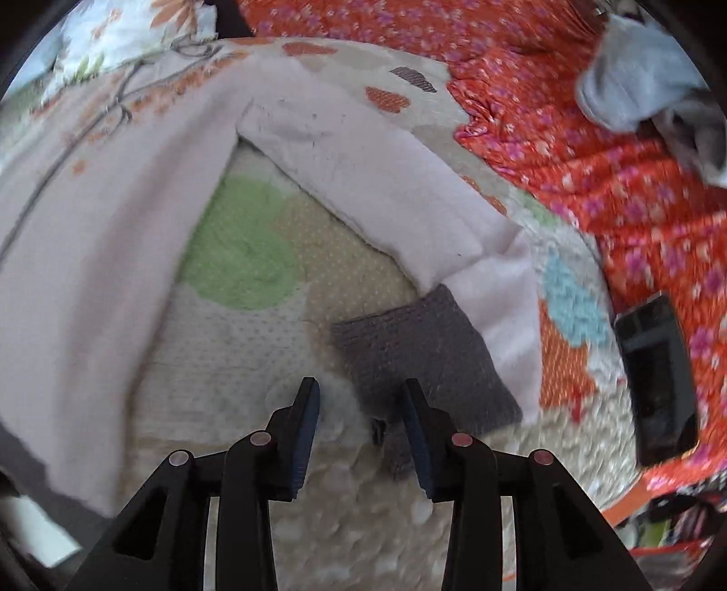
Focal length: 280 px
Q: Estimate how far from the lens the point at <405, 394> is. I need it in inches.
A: 4.5 inches
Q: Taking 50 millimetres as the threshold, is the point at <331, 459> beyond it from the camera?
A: Yes
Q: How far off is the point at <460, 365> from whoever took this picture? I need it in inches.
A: 5.4 inches
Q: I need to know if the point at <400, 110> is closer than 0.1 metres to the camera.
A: No
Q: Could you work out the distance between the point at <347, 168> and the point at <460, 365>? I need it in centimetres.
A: 16.6 centimetres
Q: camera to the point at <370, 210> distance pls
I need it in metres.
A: 0.185 metres
